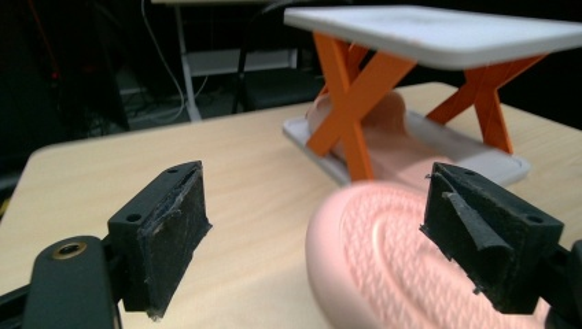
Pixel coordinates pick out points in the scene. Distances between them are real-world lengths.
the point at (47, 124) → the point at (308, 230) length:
168.9 centimetres.
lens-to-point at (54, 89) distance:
146.7 centimetres.
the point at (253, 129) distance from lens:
47.7 centimetres.
